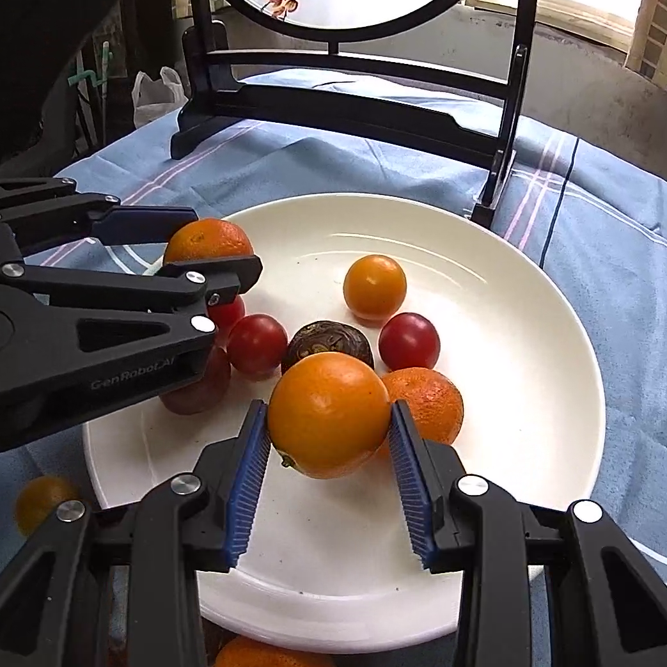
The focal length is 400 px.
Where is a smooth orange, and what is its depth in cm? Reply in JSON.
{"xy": [205, 238], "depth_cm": 16.6}
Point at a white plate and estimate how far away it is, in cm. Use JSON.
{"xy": [329, 575], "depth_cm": 13.3}
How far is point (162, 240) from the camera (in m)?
0.180
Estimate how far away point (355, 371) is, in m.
0.115
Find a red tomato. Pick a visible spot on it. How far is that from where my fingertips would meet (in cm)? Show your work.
Where the fingertips would meet: pixel (333, 420), depth ≈ 12.9 cm
Red tomato: pixel (408, 341), depth ≈ 18.2 cm
Ahead = object depth − fingertip depth = 18.2 − 12.9 = 5.3 cm
Right of the fingertips ≈ 3.5 cm
Down from the fingertips ≈ -2.2 cm
Total distance = √(ahead² + right² + down²) = √(5.3² + 3.5² + (-2.2)²) = 6.7 cm
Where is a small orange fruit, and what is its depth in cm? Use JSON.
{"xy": [329, 411], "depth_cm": 10.6}
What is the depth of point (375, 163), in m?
0.369
